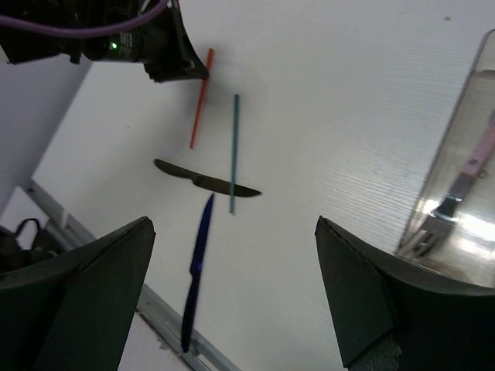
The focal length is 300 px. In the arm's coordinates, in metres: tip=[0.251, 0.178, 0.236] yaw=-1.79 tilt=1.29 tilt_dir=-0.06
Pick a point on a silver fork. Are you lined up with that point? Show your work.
Silver fork: pixel (441, 222)
Spot straight below the gripper: (339, 268)
Offset right in the image ≈ 0.101 m
Offset up in the image ≈ 0.029 m
Image right, in the arm's axes = (cos(yaw), sin(yaw)) = (cos(-1.79), sin(-1.79)) = (-0.217, -0.976)
Image up, in the arm's axes = (-sin(yaw), cos(yaw)) = (0.976, -0.217)
Move = offset right × image right + offset up × image up = 0.101 × (-0.217, -0.976) + 0.029 × (0.976, -0.217) = (0.006, -0.105) m
Target = tip + move = (0.251, 0.178) + (0.006, -0.105) = (0.257, 0.073) m
Distance to move = √(0.006² + (-0.105)²) = 0.105 m
Lined up (within 0.02 m)? 0.105 ≥ 0.02, so no
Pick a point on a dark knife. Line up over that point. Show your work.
Dark knife: pixel (219, 185)
Spot straight below the gripper: (339, 268)
Offset right in the image ≈ -0.157 m
Offset up in the image ≈ 0.124 m
Image right, in the arm's axes = (cos(yaw), sin(yaw)) = (cos(-1.79), sin(-1.79)) = (-0.217, -0.976)
Image up, in the arm's axes = (-sin(yaw), cos(yaw)) = (0.976, -0.217)
Move = offset right × image right + offset up × image up = -0.157 × (-0.217, -0.976) + 0.124 × (0.976, -0.217) = (0.155, 0.126) m
Target = tip + move = (0.251, 0.178) + (0.155, 0.126) = (0.406, 0.304) m
Distance to move = √(0.155² + 0.126²) = 0.200 m
Lined up already (within 0.02 m)? 0.200 ≥ 0.02, so no
